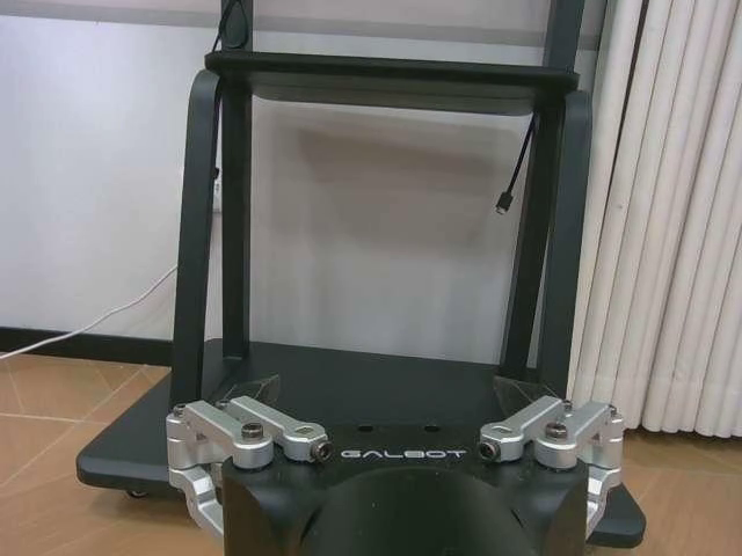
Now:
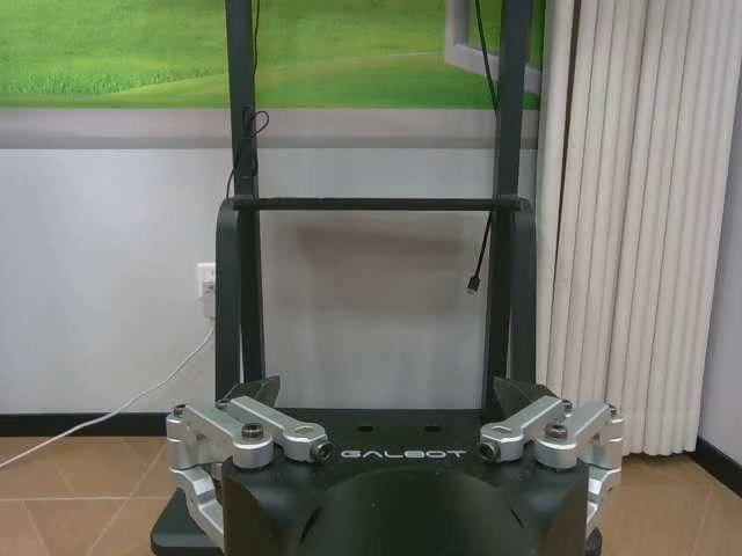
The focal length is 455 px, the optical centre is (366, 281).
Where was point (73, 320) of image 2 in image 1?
[42, 223]
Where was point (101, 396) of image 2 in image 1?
[67, 312]
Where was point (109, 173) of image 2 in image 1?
[84, 50]
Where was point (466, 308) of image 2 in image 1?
[493, 237]
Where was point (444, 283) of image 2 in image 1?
[468, 210]
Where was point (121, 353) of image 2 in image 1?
[93, 266]
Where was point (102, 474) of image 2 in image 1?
[59, 394]
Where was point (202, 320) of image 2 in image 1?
hidden
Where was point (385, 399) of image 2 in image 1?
[388, 343]
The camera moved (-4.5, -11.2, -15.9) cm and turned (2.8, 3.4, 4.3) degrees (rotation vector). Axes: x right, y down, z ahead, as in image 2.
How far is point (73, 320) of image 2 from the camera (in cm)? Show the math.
In image 1: (42, 223)
Lens distortion: small
Corrected for the turn = (42, 223) rotated by (-2.8, -3.4, -4.3) degrees = (-2, 270)
Disparity in x = -2 - 73 = -75 px
Pixels from centre = -2 - 366 = -368 px
Depth = (focal length × move right - pixels from centre × move ahead) / disparity = (455 × (-4.5) - (-368) × (-15.9)) / (-75) = (-2047.5 - 5851.2) / (-75) = -7898.7 / (-75) = 105.3 cm
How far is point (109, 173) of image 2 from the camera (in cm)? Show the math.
In image 1: (84, 50)
Lens distortion: small
Corrected for the turn = (84, 50) rotated by (-2.8, -3.4, -4.3) degrees = (36, 92)
Disparity in y = 92 - 173 = -81 px
Pixels from centre = 92 - 281 = -189 px
Depth = (focal length × move down - pixels from centre × move ahead) / disparity = (455 × (-11.2) - (-189) × (-15.9)) / (-81) = (-5096 - 3005.1) / (-81) = -8101.1 / (-81) = 100.0 cm
